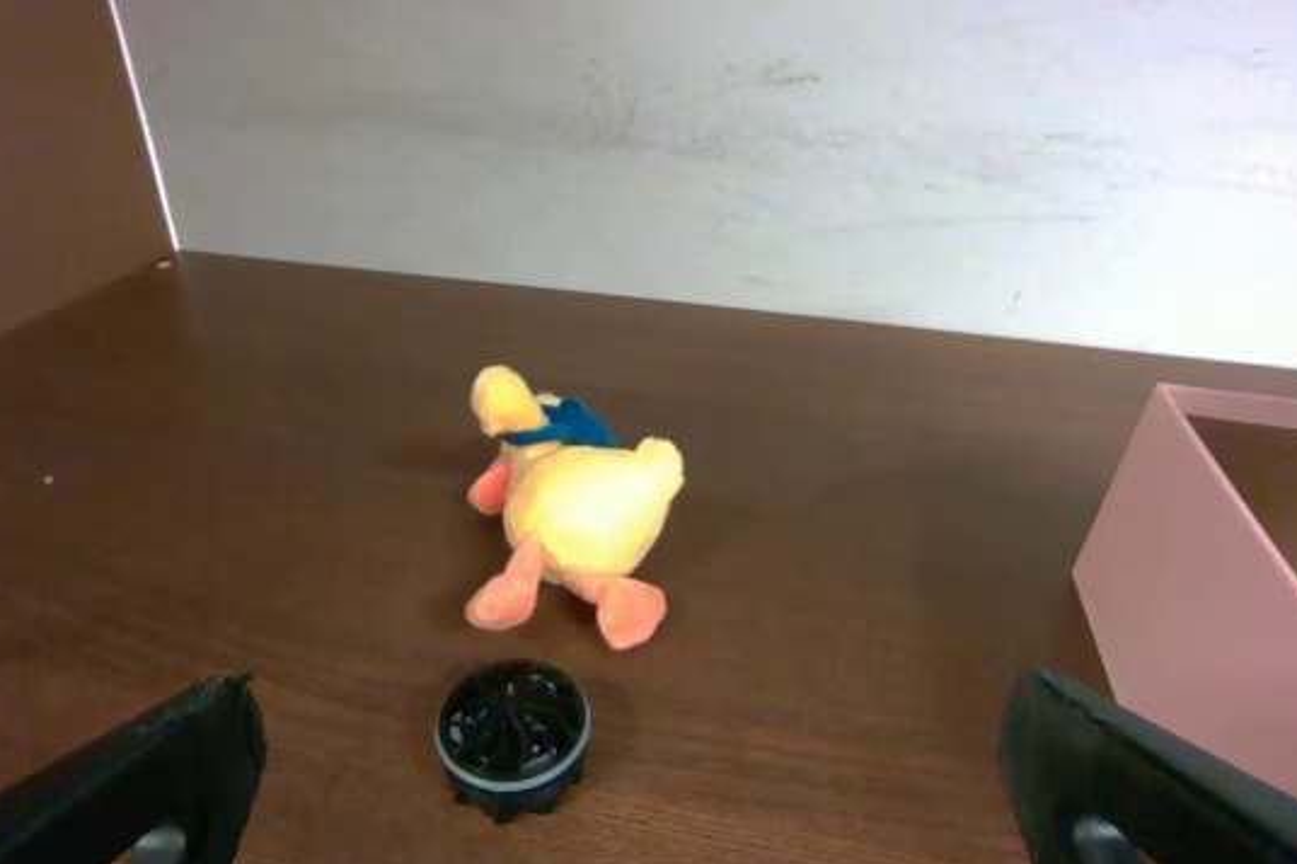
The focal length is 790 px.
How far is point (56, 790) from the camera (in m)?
0.065
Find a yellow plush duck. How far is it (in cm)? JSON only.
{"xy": [577, 492], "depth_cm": 32.3}
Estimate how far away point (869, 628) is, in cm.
33.7
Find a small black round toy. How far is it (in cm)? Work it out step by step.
Pixel: (514, 729)
Edge pixels: (512, 661), (512, 816)
Span in pixels = 816 - 661 = 155 px
Physical span ~ 5.0 cm
Depth = focal length * physical span / span in pixels = 790 * 5.0 / 155 = 25.5 cm
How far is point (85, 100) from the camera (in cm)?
59.0
